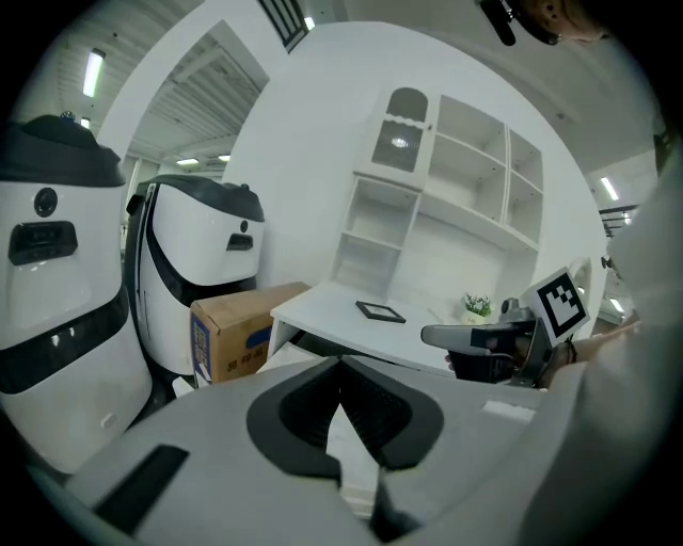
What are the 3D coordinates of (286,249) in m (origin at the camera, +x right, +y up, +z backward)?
(-0.358, 0.159, -0.996)

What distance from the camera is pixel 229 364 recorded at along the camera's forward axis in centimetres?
38.9

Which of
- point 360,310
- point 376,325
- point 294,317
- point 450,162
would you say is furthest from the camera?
point 450,162

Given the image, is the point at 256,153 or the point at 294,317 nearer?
the point at 294,317

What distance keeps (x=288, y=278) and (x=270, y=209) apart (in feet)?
1.609

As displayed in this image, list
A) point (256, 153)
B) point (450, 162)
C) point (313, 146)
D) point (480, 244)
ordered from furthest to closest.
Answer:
point (256, 153) > point (313, 146) > point (480, 244) > point (450, 162)

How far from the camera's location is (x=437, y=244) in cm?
82.3

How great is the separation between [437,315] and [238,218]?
1.047 meters

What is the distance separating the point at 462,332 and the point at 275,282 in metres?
1.058

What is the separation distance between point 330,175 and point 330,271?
2.033ft

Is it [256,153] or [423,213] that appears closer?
[423,213]

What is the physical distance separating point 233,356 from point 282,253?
0.723 m

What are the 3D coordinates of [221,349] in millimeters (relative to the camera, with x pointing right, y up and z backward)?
(-322, -202, -347)

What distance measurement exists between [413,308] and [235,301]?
2.622ft

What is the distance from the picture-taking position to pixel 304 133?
895 mm

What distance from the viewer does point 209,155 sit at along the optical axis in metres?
2.930

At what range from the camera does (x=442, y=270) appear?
832 millimetres

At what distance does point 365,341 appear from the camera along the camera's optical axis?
1.128 ft

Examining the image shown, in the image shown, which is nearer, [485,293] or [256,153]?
[485,293]

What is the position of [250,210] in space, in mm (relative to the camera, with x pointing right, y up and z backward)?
(-423, 291, -654)

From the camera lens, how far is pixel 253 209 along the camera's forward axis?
676 mm

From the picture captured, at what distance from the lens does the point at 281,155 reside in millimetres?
944

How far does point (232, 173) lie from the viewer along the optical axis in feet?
3.414
